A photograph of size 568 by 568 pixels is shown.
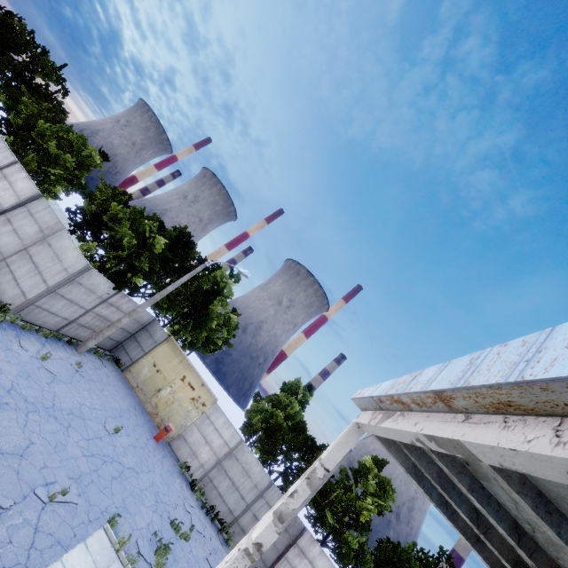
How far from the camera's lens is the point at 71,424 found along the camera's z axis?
11070 millimetres

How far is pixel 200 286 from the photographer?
25.6m

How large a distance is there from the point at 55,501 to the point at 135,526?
3606mm

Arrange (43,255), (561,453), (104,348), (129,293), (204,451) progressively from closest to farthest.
(561,453) < (43,255) < (204,451) < (104,348) < (129,293)

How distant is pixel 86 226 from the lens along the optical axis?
1798cm

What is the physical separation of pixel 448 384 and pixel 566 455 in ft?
5.00

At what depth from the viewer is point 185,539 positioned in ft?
40.8

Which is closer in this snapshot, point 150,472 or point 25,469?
point 25,469

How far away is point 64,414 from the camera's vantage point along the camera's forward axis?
36.5ft

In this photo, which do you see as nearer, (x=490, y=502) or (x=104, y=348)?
(x=490, y=502)

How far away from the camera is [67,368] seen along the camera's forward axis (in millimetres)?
13602

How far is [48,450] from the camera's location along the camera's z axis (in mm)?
9180

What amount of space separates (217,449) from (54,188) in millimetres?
19594

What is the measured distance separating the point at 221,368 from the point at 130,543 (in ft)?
234

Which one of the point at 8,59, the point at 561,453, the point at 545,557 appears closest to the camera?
the point at 561,453

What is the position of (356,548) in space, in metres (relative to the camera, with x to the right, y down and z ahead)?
(4.83, 17.68, 18.95)

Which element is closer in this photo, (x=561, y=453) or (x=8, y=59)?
(x=561, y=453)

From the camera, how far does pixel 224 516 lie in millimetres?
16766

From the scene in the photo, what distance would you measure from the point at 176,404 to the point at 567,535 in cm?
1945

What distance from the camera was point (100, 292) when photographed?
15.1 m

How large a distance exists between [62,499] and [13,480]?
5.09 ft

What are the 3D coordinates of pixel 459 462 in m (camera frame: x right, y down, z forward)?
(3.10, 3.16, 5.02)

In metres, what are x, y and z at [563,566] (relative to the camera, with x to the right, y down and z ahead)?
(4.37, 4.43, 4.45)
